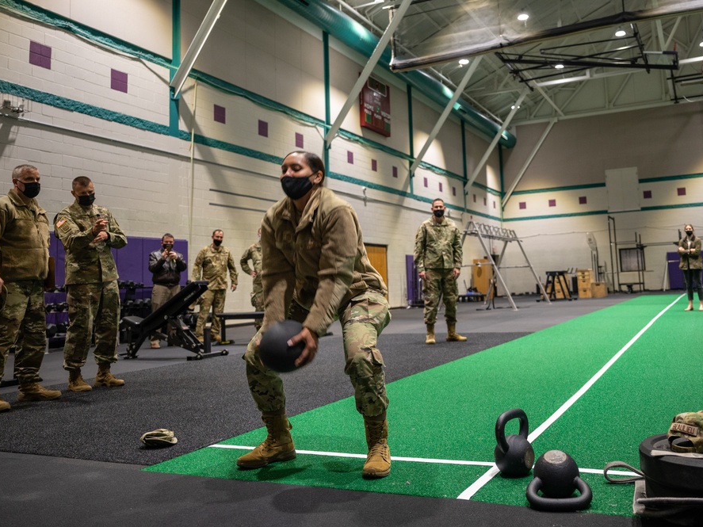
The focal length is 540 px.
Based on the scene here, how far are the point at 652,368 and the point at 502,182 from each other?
2474 cm

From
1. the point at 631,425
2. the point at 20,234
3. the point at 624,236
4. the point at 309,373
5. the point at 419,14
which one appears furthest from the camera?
the point at 624,236

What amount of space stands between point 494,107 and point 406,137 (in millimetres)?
8144

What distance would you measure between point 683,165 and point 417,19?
773 inches

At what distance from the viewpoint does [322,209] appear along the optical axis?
246 centimetres

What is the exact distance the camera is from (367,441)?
2.50 meters

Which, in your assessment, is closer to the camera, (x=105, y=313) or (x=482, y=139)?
(x=105, y=313)

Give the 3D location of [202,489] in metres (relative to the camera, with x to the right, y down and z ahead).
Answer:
(-0.64, 0.97, 2.32)

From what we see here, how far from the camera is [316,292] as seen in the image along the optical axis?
243cm

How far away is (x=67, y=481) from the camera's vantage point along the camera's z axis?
2474 mm

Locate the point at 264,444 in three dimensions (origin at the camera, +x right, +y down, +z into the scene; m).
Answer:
(-0.43, 0.88, 2.62)

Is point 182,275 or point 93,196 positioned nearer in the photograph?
point 93,196

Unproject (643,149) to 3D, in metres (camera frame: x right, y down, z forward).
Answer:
(13.58, -5.30, 24.95)

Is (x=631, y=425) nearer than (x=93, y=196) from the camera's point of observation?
Yes

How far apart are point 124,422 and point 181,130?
8947 mm

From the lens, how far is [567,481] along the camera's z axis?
196 centimetres

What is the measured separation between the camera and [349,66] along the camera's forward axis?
1692 cm

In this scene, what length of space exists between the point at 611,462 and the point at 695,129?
1060 inches

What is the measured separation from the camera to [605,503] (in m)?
1.95

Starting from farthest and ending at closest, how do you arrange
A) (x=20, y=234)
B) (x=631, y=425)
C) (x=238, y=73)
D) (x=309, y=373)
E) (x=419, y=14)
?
(x=238, y=73)
(x=419, y=14)
(x=309, y=373)
(x=20, y=234)
(x=631, y=425)

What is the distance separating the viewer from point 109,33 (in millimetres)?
10139

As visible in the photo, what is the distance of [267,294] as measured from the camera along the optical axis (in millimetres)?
2586

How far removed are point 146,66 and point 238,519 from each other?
35.0 feet
